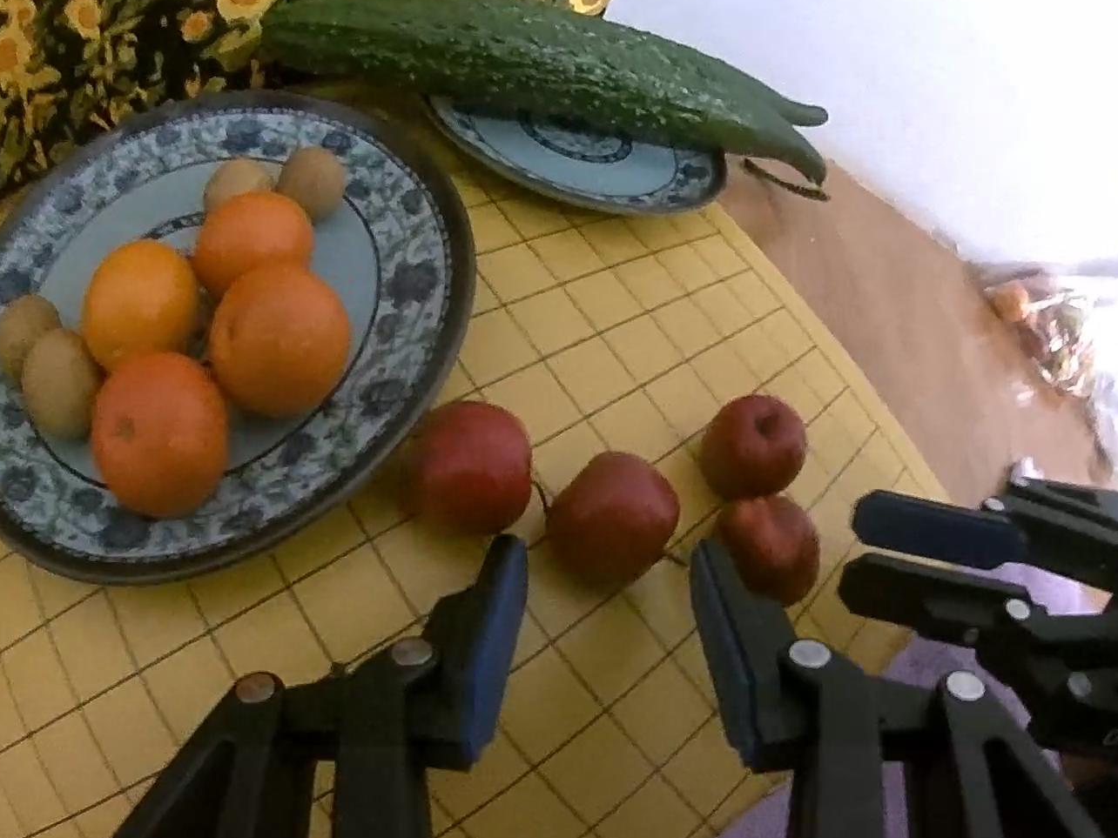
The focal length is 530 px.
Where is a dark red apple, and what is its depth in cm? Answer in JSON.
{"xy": [755, 439], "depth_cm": 14.2}
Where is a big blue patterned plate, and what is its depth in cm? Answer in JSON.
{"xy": [581, 168], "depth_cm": 20.6}
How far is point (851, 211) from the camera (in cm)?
32.4
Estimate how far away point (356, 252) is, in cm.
14.4
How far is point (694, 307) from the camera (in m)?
0.197
